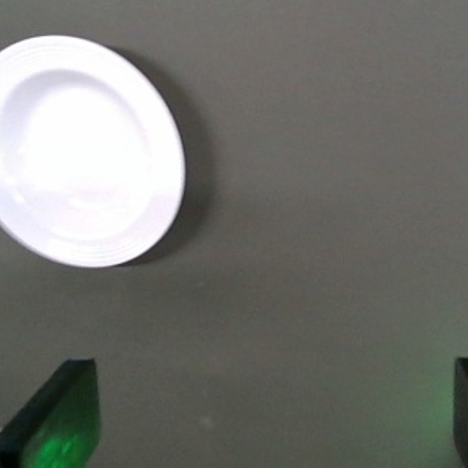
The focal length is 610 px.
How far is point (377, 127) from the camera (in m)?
0.521
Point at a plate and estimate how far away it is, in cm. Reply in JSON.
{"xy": [71, 140], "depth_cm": 57.2}
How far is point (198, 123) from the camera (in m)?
0.552
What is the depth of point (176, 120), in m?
0.556
